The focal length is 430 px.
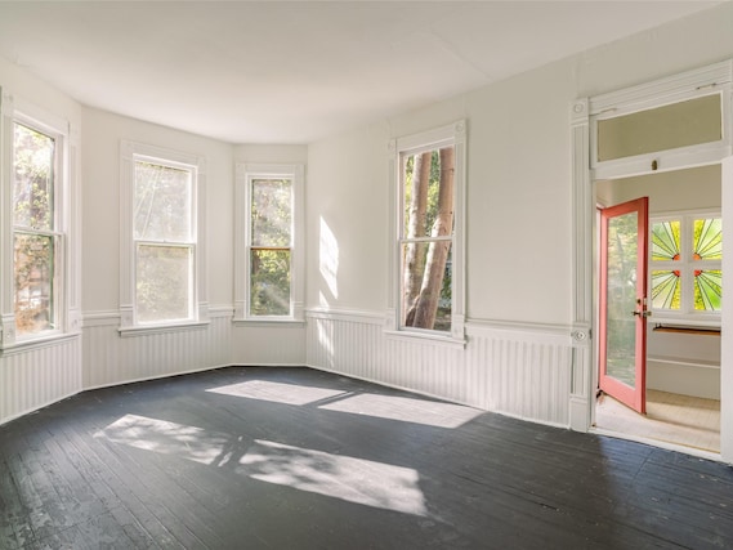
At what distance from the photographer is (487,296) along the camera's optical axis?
4.04 m

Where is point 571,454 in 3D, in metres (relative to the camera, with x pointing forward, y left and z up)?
(3.03, -1.45, -1.27)

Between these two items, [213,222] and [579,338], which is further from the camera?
[213,222]

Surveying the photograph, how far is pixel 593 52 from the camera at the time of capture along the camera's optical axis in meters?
3.38

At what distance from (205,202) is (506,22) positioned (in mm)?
4036

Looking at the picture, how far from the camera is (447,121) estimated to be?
4341 mm

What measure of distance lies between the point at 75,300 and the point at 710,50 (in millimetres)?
5798

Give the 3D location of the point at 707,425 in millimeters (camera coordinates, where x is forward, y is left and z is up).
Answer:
(3622, -2897, -1278)

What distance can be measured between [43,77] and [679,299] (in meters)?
7.15

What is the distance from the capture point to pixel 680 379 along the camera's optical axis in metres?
4.63

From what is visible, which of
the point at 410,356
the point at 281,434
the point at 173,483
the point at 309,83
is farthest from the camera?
the point at 410,356

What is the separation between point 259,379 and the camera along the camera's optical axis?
16.8ft

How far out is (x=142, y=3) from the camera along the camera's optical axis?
2.82m

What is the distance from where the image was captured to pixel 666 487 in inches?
101

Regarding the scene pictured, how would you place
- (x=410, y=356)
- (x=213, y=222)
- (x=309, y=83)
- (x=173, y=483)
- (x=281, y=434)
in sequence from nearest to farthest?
(x=173, y=483) < (x=281, y=434) < (x=309, y=83) < (x=410, y=356) < (x=213, y=222)

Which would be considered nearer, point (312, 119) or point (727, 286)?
point (727, 286)

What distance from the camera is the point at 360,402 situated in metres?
4.25

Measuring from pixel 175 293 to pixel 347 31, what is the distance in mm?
3751

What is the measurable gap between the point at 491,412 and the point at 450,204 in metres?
2.10

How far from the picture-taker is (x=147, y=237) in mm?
5095

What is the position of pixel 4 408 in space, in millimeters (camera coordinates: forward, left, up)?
(3600, 3012, -1115)

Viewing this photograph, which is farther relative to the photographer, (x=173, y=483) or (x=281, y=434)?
(x=281, y=434)

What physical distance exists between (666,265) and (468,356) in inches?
119
